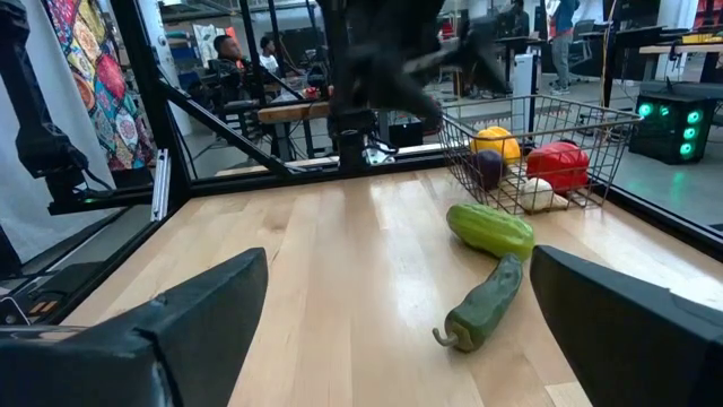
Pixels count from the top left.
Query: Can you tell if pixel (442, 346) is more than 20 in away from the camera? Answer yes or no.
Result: No.
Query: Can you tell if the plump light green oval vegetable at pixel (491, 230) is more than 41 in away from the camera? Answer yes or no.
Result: No.
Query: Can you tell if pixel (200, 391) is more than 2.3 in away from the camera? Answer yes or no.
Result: Yes.
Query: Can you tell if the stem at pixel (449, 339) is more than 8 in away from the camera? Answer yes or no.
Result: Yes.
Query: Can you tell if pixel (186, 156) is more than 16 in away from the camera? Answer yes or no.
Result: Yes.
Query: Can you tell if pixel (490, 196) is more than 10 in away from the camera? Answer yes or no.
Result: Yes.
